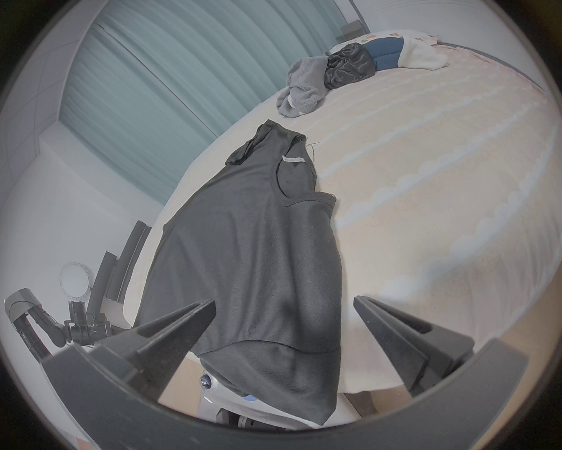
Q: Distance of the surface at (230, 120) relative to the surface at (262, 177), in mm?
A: 1590 mm
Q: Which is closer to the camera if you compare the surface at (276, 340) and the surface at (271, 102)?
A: the surface at (276, 340)
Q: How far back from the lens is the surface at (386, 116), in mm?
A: 170 mm
